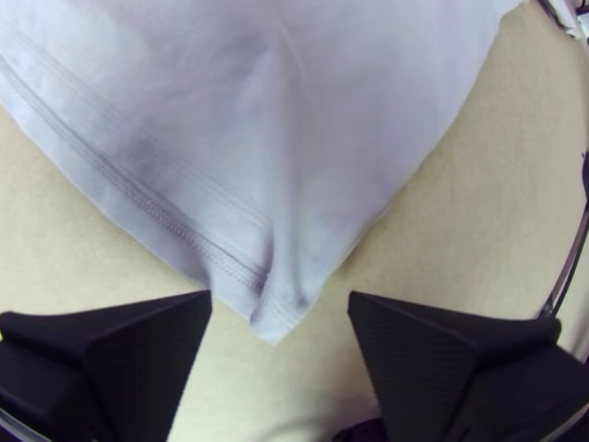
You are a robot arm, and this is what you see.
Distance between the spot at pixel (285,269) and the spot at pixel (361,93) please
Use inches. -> 3.5 inches.
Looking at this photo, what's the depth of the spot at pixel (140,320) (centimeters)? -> 5.8 centimeters.
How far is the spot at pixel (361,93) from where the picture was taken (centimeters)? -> 12.2 centimeters.
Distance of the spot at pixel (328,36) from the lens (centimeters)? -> 11.6 centimeters.
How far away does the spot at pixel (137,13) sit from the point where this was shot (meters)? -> 0.096 meters.
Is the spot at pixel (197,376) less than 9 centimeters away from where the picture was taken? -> No.
